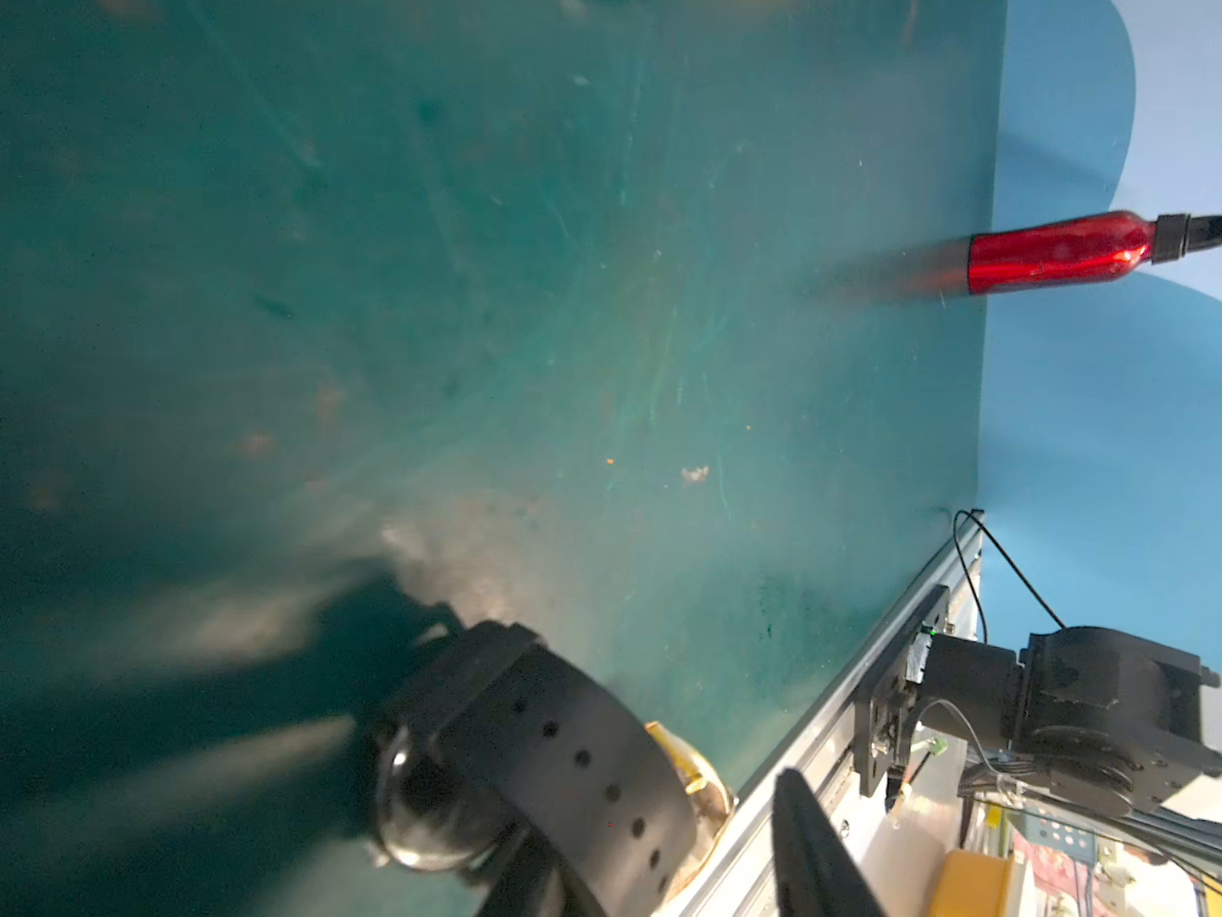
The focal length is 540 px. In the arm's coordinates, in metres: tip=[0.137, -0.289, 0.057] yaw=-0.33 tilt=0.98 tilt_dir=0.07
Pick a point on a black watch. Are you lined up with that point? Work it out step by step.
Black watch: at (568, 753)
Where the gripper would land, going straight down: (682, 762)
Gap right in the picture ≈ -0.019 m
Gap up in the picture ≈ 0.009 m
Picture right, in the arm's axes = (cos(yaw), sin(yaw)) = (cos(-0.33), sin(-0.33)) = (0.946, -0.324)
Picture up, in the arm's axes = (-sin(yaw), cos(yaw)) = (0.324, 0.946)
Move = gap right * picture right + gap up * picture up = -0.019 * (0.946, -0.324) + 0.009 * (0.324, 0.946) = (-0.015, 0.015) m
New position = tip + move = (0.137, -0.289) + (-0.015, 0.015) = (0.122, -0.274) m
Distance to move = sqrt((-0.015)^2 + 0.015^2) = 0.021 m
Lined up (within 0.02 m)? 0.021 >= 0.02, so no
